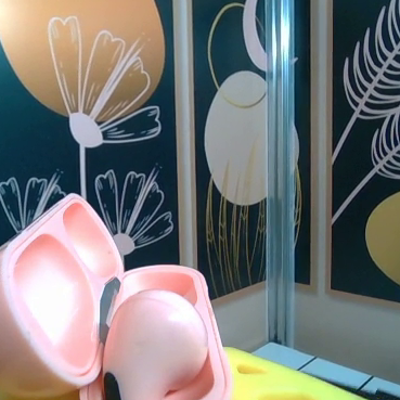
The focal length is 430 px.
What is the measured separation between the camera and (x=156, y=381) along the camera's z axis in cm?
6.0

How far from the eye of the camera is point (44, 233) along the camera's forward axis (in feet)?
0.24

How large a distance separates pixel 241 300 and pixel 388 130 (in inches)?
15.81

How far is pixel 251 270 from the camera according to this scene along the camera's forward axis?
86.0cm

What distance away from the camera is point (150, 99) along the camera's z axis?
2.115ft

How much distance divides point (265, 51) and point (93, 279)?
85.3 centimetres

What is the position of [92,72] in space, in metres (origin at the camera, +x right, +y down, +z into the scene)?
(-0.144, -0.171, 0.566)

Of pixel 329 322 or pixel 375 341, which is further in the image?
pixel 329 322

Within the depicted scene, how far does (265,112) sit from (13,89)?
1.698 ft

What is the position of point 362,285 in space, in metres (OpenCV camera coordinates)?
(0.296, 0.157, 0.810)

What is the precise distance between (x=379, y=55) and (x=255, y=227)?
37.1 centimetres

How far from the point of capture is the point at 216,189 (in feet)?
2.52

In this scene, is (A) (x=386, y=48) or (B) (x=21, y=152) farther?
(A) (x=386, y=48)

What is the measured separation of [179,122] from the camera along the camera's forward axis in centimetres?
69.3

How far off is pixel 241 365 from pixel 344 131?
0.79m

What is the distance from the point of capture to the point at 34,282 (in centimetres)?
6.4

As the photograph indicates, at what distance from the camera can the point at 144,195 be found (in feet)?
2.12

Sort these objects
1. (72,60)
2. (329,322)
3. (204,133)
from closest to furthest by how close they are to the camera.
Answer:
(72,60) < (204,133) < (329,322)

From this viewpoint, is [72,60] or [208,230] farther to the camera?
[208,230]

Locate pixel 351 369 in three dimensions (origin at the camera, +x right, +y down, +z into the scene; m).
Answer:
(0.258, 0.290, 0.751)

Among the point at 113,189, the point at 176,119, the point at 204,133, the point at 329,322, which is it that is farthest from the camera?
the point at 329,322

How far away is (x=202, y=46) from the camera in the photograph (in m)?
0.72

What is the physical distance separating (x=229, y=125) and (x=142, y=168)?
22.1cm
